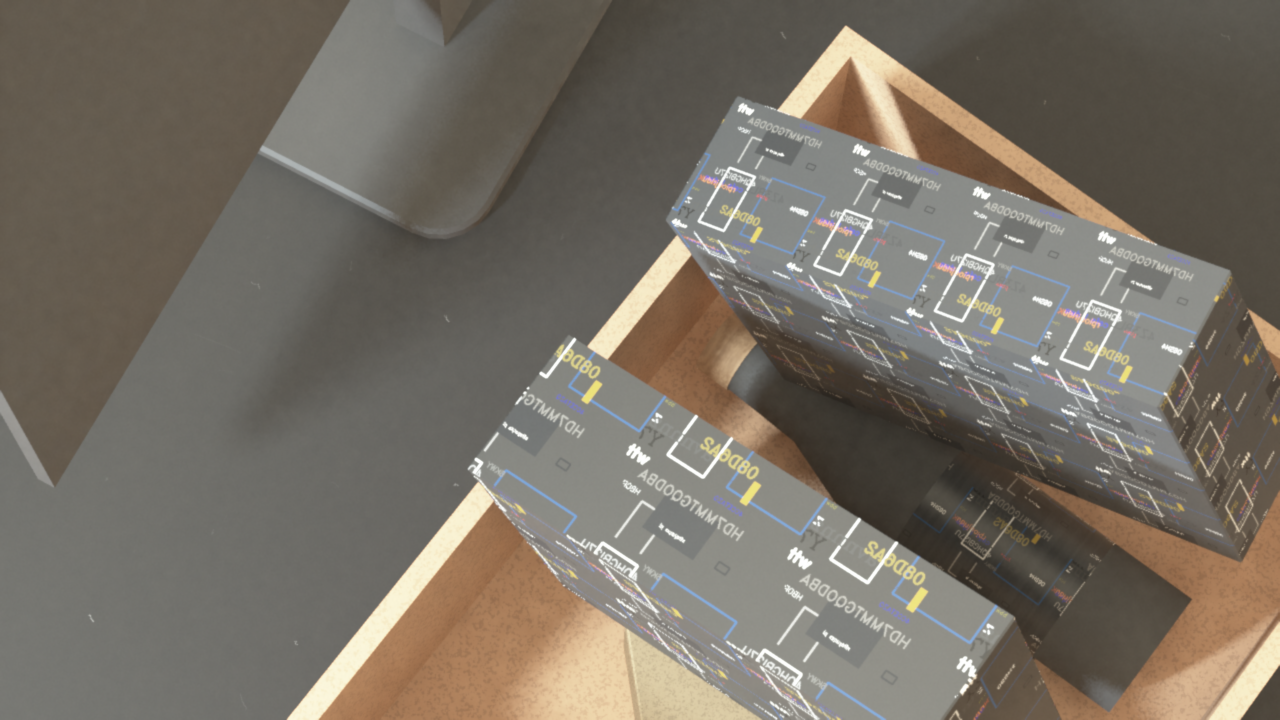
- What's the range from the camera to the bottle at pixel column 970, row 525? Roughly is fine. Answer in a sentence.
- In this image, the depth of the bottle at pixel column 970, row 525 is roughly 1.5 metres.
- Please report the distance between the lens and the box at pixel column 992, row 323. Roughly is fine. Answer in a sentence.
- Along the camera's viewing axis, the box at pixel column 992, row 323 is 1.3 metres out.
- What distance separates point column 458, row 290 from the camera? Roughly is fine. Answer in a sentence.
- The range from the camera to point column 458, row 290 is 1.6 metres.
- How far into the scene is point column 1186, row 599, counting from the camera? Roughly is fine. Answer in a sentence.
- The z-distance from the camera to point column 1186, row 599 is 1.5 metres.
